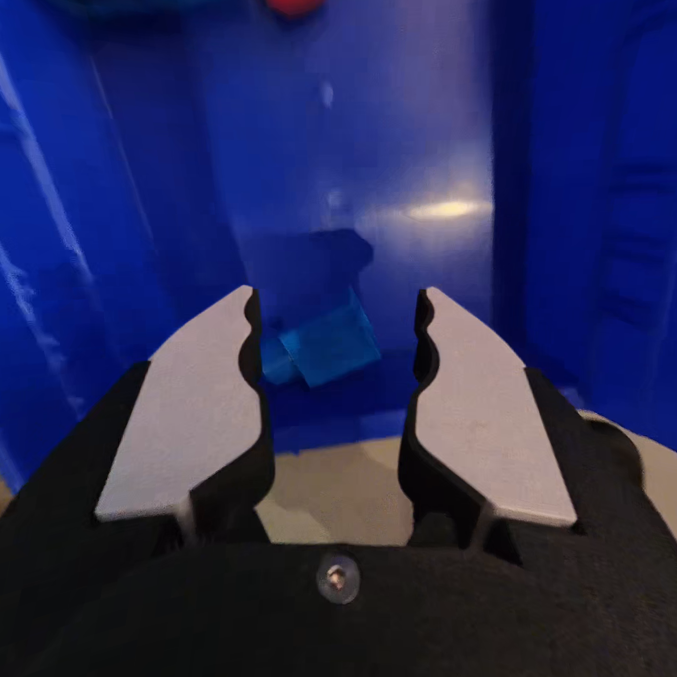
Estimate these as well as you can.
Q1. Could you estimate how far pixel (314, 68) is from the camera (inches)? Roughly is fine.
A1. 6

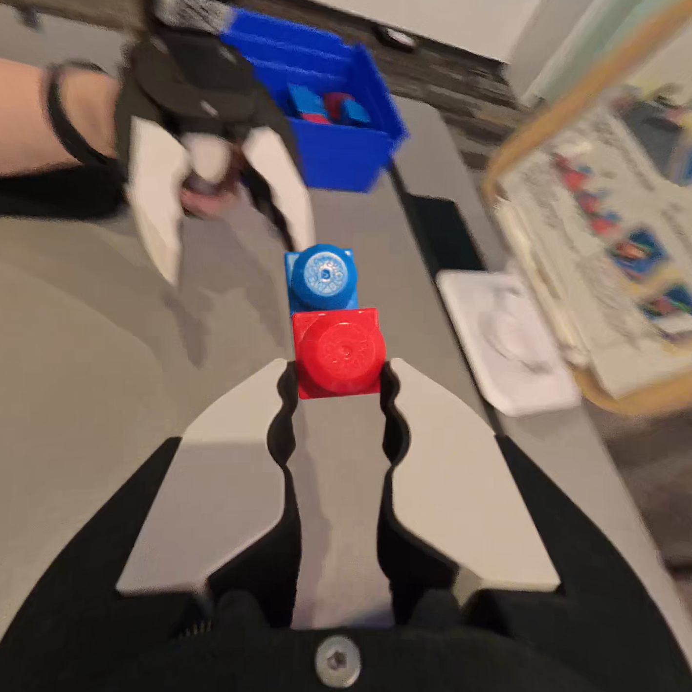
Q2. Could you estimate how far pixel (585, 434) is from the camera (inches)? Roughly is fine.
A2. 21

